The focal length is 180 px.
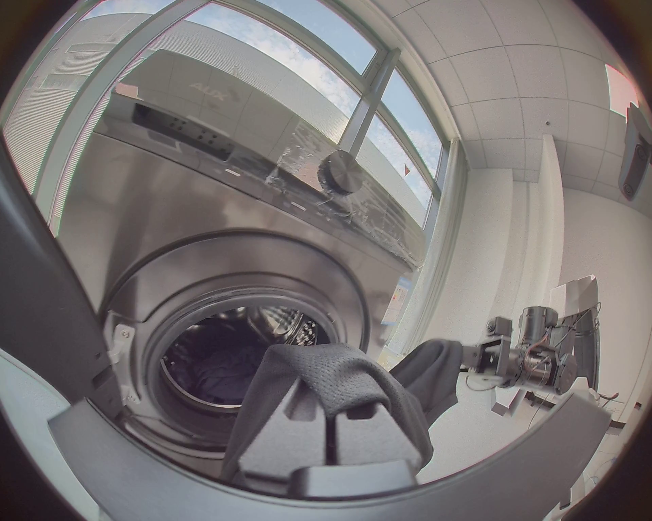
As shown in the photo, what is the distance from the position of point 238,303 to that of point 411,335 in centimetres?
207.3

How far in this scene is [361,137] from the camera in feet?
3.27

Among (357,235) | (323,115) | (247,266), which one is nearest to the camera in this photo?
(247,266)

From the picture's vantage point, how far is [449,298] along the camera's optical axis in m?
1.94

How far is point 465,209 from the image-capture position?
204.4cm

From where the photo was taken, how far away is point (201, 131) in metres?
0.12

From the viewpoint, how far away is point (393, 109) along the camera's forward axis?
122.3 cm

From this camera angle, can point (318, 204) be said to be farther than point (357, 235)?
No

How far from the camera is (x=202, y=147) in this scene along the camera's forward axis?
0.13 metres

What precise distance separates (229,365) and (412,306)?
1.83 meters

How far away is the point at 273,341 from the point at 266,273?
0.45m

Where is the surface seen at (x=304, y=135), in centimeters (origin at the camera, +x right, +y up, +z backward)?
(-2.6, 15.0, -18.3)

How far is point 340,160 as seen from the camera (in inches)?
7.97

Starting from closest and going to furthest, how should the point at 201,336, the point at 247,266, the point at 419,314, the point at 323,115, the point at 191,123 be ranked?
the point at 191,123 < the point at 247,266 < the point at 201,336 < the point at 323,115 < the point at 419,314

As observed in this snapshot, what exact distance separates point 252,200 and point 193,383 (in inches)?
17.76

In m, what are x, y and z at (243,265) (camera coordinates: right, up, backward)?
(-0.094, -0.006, -0.189)

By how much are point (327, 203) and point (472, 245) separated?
2.54 meters

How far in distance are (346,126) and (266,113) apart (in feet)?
4.09

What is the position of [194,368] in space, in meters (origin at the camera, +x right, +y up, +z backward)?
(-0.335, -0.277, -0.338)

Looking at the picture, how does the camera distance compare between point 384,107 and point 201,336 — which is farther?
point 384,107

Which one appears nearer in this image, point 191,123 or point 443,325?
point 191,123

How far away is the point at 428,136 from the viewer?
1.64 m

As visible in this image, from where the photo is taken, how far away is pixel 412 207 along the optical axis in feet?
5.71
